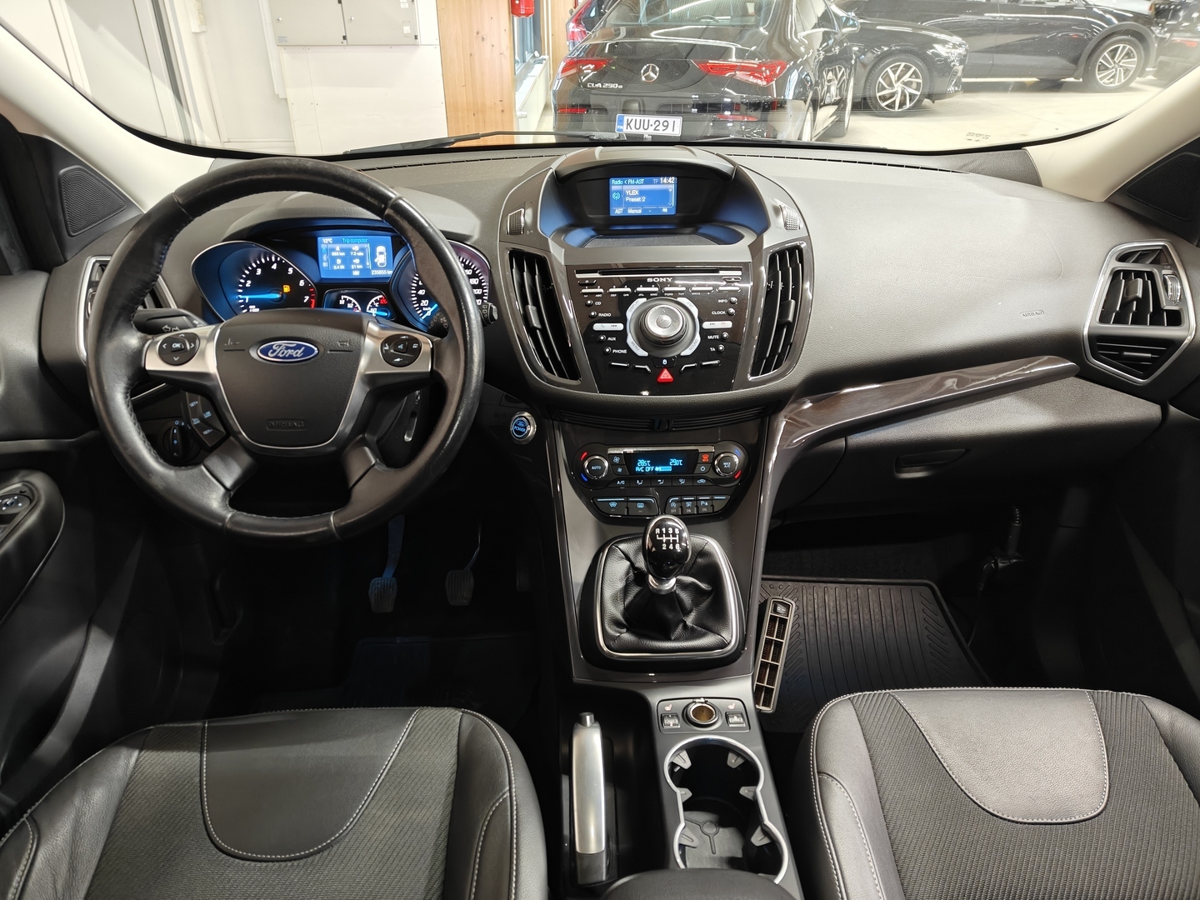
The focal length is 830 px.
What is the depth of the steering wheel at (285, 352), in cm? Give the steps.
Edges: (88, 349), (485, 352)
Physical span: about 39.7 cm
Span in the image = sqrt((485 - 88)^2 + (352 - 349)^2) = 397 px
Depth = focal length * physical span / span in the image = 830 * 39.7 / 397 = 83.0 cm
